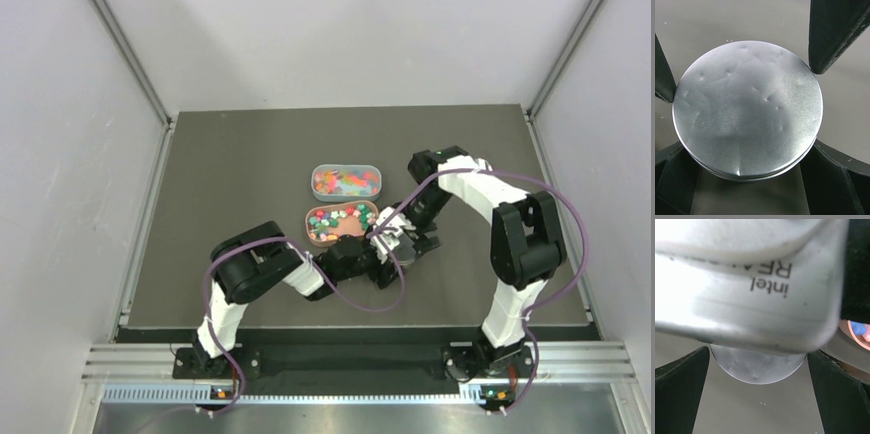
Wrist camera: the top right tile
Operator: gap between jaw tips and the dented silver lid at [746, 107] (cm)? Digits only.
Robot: 6.3
